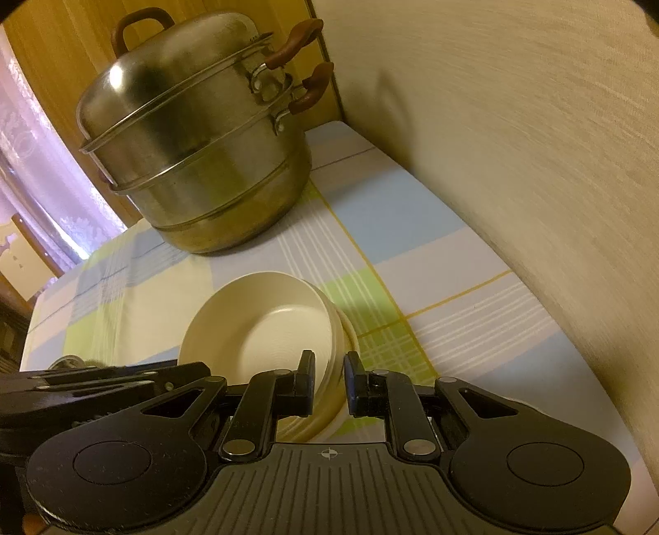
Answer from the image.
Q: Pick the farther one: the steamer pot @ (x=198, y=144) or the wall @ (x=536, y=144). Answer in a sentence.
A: I think the steamer pot.
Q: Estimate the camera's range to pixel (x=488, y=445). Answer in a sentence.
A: Its depth is about 5.3 cm.
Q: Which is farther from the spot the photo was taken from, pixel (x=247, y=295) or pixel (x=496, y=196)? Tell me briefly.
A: Looks like pixel (x=496, y=196).
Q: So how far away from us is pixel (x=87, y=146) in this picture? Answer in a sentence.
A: It's roughly 25.0 cm from the lens.
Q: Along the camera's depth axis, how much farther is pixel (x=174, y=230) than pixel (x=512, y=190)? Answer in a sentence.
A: It's 12.0 cm deeper.
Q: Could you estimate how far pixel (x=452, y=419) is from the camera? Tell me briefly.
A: About 6.9 cm.
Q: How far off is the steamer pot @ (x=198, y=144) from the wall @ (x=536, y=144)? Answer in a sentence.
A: It's about 30.4 cm.
